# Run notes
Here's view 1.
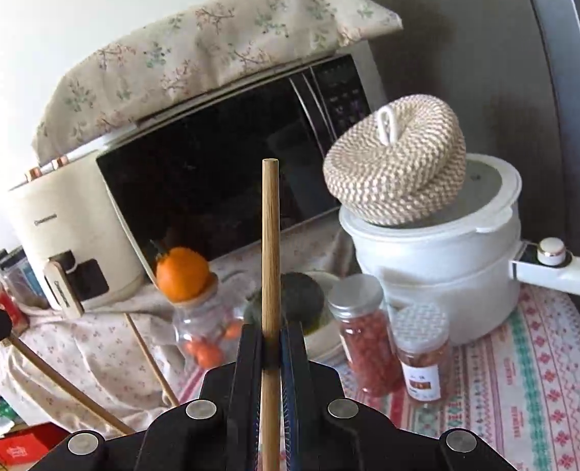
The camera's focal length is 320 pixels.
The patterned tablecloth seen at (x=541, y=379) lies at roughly thirteen inches from the camera.
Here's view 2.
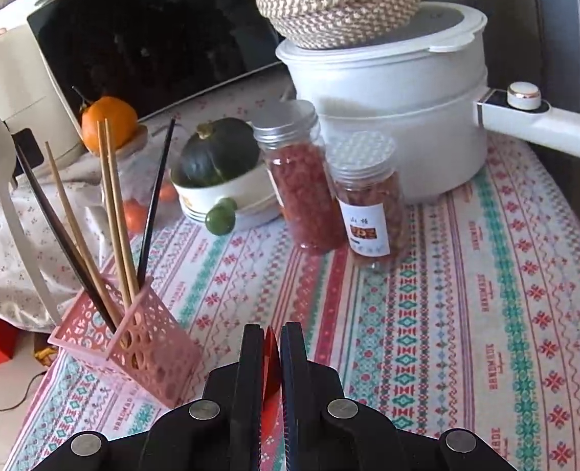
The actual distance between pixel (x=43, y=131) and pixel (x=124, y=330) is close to twenty inches.
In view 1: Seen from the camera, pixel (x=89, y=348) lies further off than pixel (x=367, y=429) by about twenty-two inches.
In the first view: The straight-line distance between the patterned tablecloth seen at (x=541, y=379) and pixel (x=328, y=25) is twenty-two inches.
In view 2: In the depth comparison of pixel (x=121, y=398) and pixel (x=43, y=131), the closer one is pixel (x=121, y=398).
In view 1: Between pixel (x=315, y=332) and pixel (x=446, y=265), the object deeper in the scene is pixel (x=315, y=332).
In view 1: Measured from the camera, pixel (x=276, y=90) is twenty-two inches away.
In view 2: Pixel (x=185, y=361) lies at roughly thirteen inches from the camera.
